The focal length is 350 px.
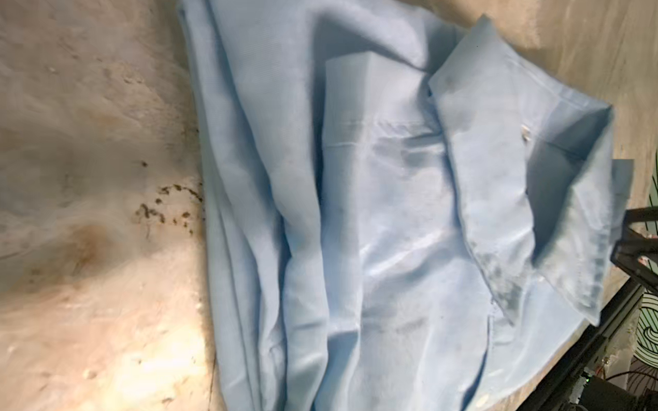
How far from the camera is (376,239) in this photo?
0.465 feet

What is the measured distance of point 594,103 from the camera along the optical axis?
0.206 m

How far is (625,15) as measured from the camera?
12.79 inches

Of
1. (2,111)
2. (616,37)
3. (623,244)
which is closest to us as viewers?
(2,111)

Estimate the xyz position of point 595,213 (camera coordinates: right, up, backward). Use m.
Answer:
(0.163, -0.004, -0.190)

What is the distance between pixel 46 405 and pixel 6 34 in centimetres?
10.5

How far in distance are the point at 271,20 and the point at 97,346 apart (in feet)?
0.389

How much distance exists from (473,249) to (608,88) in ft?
1.044

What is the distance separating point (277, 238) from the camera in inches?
5.22

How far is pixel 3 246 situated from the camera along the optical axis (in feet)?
0.379

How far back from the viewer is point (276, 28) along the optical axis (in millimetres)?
120

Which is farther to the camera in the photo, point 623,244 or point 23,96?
point 623,244

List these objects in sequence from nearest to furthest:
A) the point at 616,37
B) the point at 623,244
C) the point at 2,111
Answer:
the point at 2,111, the point at 623,244, the point at 616,37

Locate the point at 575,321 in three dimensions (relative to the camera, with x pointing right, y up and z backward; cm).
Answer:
(18.1, -7.9, -22.6)

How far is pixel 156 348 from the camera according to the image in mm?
140

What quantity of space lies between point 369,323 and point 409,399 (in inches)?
1.62

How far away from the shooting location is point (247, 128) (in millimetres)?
126

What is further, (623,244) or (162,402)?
(623,244)

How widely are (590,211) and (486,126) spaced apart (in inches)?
4.01

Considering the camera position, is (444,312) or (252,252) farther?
(444,312)

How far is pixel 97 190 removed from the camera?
125 mm

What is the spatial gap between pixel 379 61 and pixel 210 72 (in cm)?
5.7

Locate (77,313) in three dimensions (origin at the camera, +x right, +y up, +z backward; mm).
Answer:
(-81, -34, -127)
